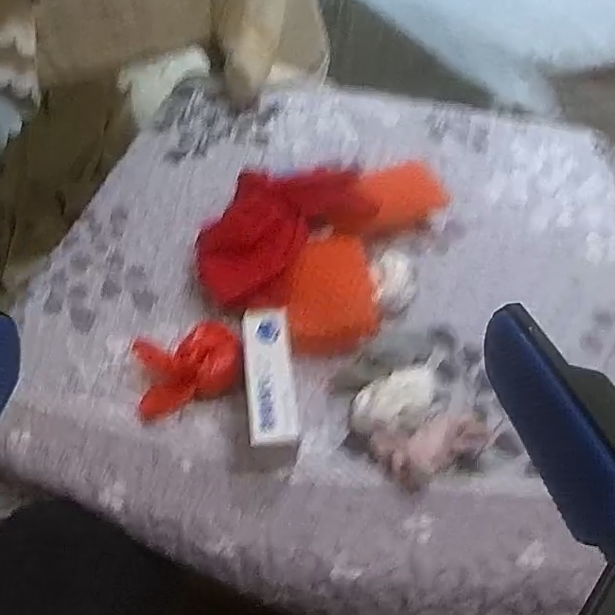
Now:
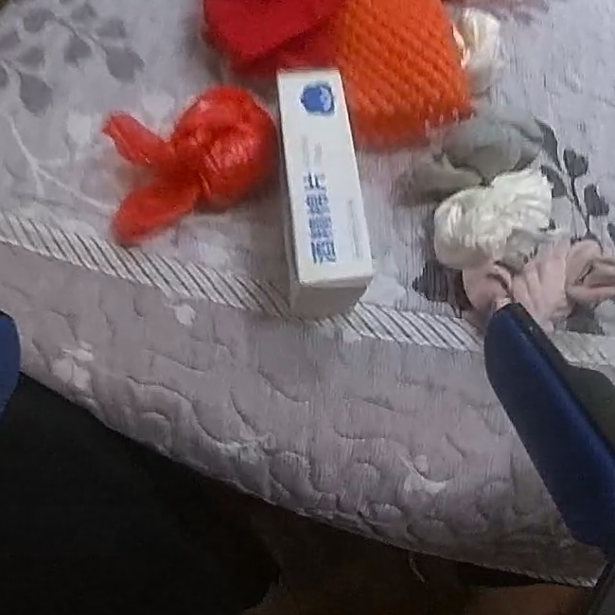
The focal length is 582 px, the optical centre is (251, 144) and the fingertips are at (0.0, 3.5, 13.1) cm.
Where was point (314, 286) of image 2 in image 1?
[260, 446]
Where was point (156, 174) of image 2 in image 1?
[167, 376]
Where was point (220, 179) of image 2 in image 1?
[209, 380]
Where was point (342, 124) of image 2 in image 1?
[283, 347]
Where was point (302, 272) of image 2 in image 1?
[254, 438]
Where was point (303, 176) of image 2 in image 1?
[257, 379]
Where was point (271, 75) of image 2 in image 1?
[241, 312]
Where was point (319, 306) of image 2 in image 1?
[270, 460]
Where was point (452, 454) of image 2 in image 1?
[367, 551]
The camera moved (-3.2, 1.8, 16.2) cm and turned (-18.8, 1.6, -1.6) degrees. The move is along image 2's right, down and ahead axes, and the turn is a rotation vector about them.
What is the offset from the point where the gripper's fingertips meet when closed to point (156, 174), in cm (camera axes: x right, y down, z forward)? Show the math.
In image 1: (167, 376)
Lens distortion: too large to triangulate
Depth ≈ 30.5 cm
Right of the camera = (x − centre x) × depth / focal length = (156 − 251) × 30.5 / 582 = -5.0 cm
Down from the camera = (y − centre y) × depth / focal length = (174 − 144) × 30.5 / 582 = 1.6 cm
From the fingertips = (right, down, depth) − fingertips = (-5.0, 1.6, 30.5) − (0.0, 3.5, 13.1) = (-5.0, -1.9, 17.4) cm
Would closing now pinch that exact spot? no
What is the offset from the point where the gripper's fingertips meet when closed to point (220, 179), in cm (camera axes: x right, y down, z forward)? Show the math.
In image 1: (209, 380)
Lens distortion: too large to triangulate
Depth ≈ 27.9 cm
Right of the camera = (x − centre x) × depth / focal length = (220 − 251) × 27.9 / 582 = -1.5 cm
Down from the camera = (y − centre y) × depth / focal length = (179 − 144) × 27.9 / 582 = 1.7 cm
From the fingertips = (right, down, depth) − fingertips = (-1.5, 1.7, 27.9) − (0.0, 3.5, 13.1) = (-1.5, -1.8, 14.8) cm
Would closing now pinch that exact spot? no
